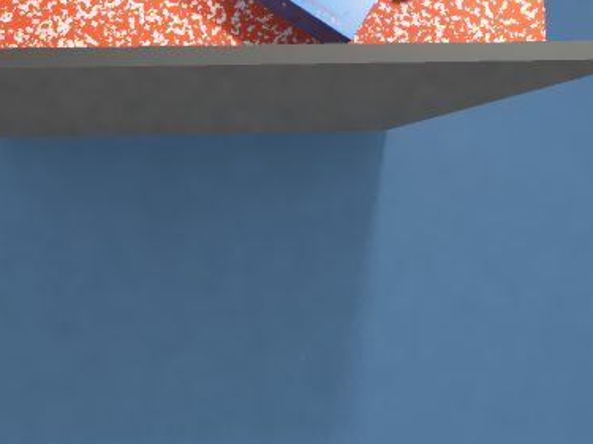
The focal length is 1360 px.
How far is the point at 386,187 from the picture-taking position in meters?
2.523

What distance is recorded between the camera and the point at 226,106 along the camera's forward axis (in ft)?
6.122

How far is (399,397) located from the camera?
2.526 metres

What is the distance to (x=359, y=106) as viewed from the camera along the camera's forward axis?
76.54 inches

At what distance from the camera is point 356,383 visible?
251.2 centimetres

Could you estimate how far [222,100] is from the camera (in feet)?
5.784
